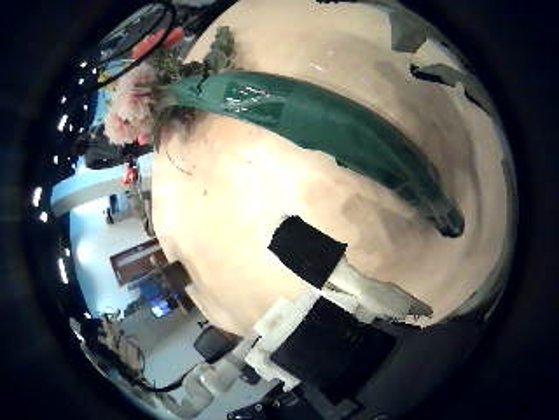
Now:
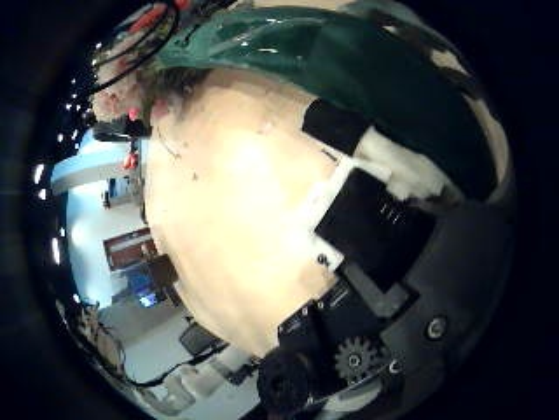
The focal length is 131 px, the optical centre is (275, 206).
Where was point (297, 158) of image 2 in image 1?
[281, 178]
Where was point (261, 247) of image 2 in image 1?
[263, 242]
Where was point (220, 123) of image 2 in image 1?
[224, 151]
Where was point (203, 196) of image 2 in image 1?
[215, 208]
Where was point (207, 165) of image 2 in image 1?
[216, 183]
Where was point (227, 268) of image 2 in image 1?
[239, 263]
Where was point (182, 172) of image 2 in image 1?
[193, 188]
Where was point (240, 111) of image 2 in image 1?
[238, 142]
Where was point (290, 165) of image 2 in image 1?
[277, 183]
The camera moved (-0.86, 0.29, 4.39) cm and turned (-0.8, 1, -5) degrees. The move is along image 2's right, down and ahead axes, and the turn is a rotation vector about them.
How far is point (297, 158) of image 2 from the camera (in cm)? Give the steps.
Same point in image 1: (281, 178)
Lens distortion: small
Corrected for the turn = (281, 178) rotated by (0.8, -1, 5) degrees = (281, 177)
Shift in y = 177 - 158 = 19 px
Pixels from centre = 177 - 206 = -29 px
Depth = (focal length · move down - pixels from centre · move ahead) / shift = (131 · 0.29 - (-29) · 4.39) / 19 = (37.99 - (-127.31)) / 19 = 165.3 / 19 = 8.7 cm
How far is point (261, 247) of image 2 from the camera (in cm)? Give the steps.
Same point in image 1: (263, 242)
Lens distortion: small
Corrected for the turn = (263, 242) rotated by (0.8, -1, 5) degrees = (258, 239)
Shift in y = 239 - 247 = -8 px, too small to triangulate
Estimated depth ≈ 11.6 cm
